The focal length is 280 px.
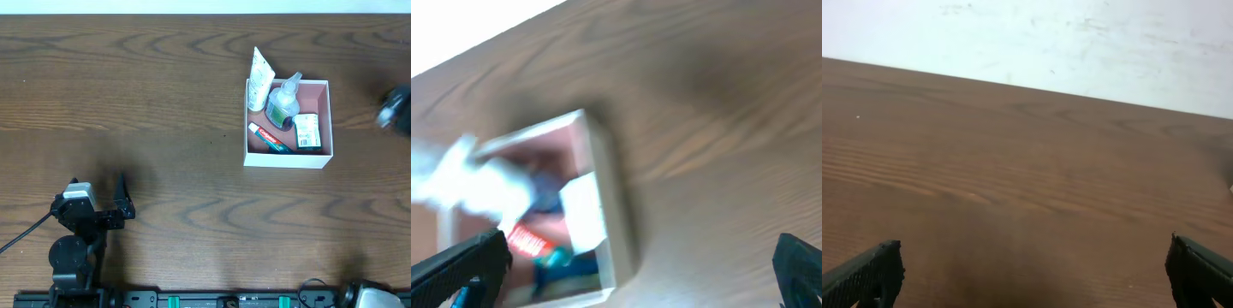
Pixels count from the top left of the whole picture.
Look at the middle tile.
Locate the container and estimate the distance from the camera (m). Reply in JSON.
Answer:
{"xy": [607, 196], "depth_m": 0.317}

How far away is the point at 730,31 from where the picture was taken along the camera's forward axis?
37.7 centimetres

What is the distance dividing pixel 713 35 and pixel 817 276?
38.6 centimetres

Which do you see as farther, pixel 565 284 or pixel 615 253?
pixel 565 284

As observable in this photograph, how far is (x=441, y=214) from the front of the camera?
0.469m

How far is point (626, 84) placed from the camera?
0.413 metres

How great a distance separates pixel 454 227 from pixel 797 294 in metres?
0.352

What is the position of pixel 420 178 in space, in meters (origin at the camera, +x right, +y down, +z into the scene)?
(-0.337, 0.042, 0.504)

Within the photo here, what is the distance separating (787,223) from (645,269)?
174mm

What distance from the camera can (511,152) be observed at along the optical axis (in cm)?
37.2

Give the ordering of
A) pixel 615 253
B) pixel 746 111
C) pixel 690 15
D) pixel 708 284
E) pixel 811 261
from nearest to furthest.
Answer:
1. pixel 811 261
2. pixel 615 253
3. pixel 708 284
4. pixel 746 111
5. pixel 690 15

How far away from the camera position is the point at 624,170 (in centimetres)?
38.0

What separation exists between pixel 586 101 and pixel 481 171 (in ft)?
0.585

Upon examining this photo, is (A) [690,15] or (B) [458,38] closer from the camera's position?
(A) [690,15]

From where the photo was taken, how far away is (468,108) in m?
0.508

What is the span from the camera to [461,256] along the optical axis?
83 millimetres

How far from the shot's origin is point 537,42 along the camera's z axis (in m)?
0.492

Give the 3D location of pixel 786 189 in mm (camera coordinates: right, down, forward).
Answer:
(197, 41, 306)
